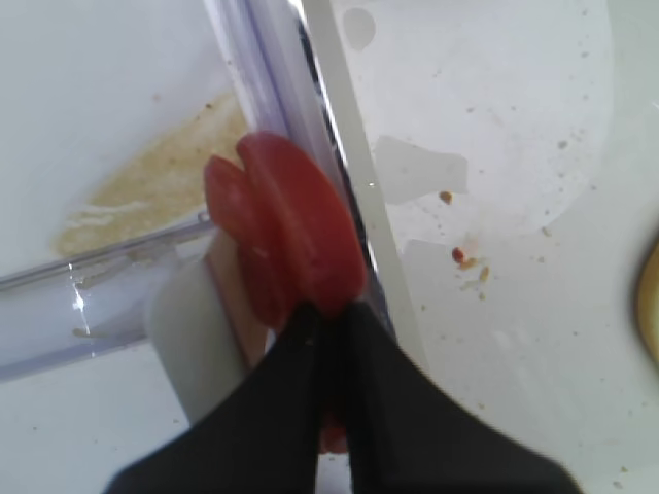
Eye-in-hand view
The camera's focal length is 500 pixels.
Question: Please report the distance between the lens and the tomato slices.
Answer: 4.7 inches.

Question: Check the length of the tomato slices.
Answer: 1.9 inches.

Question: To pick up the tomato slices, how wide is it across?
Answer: 1.1 inches.

